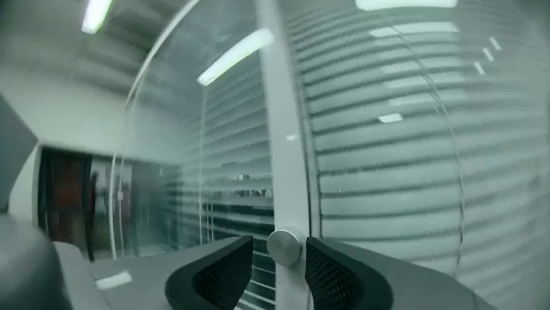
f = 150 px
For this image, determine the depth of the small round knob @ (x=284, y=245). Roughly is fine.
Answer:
4 in.
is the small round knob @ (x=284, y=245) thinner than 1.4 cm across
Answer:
No.
